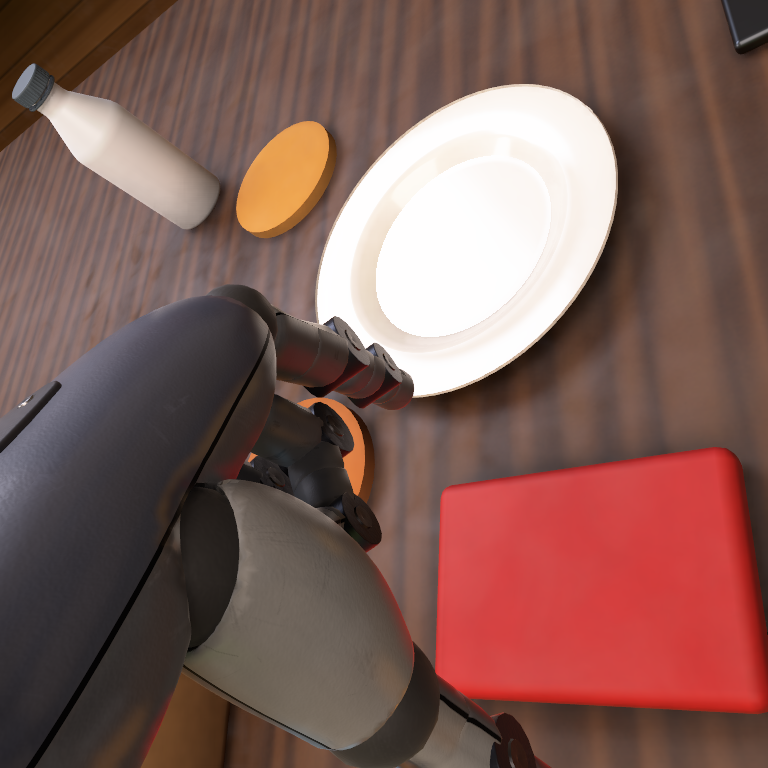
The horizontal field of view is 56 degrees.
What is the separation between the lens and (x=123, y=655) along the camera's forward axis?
0.078m

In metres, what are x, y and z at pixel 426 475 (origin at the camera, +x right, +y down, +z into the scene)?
(0.020, 0.043, 0.340)

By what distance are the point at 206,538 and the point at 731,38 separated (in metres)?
0.336

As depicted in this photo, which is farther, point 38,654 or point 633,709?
point 633,709

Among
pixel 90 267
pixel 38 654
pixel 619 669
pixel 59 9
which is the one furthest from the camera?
pixel 59 9

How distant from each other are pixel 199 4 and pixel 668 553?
2.408ft

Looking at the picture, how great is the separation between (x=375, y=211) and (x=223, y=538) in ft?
1.126

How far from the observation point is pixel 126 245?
0.637 meters

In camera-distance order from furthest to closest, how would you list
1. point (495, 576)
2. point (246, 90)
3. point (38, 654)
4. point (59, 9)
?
point (59, 9)
point (246, 90)
point (495, 576)
point (38, 654)

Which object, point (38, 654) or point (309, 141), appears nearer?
point (38, 654)

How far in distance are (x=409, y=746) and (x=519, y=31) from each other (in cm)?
40.7

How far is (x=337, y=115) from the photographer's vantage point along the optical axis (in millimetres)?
504

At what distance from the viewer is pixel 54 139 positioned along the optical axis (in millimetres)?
873

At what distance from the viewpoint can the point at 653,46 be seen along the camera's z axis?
35.2cm

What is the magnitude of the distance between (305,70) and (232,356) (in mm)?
498

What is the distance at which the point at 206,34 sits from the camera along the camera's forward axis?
0.703m

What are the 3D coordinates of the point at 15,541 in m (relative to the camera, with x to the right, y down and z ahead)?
(-0.040, 0.017, 0.078)

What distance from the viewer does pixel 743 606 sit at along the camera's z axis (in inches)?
8.81

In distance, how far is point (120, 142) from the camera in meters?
0.500

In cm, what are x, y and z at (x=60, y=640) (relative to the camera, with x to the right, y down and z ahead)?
(-3.3, 2.6, 7.3)

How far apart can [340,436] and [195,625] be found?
0.097 meters

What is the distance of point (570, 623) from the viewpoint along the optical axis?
0.254 metres

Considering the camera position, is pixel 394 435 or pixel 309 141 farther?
pixel 309 141
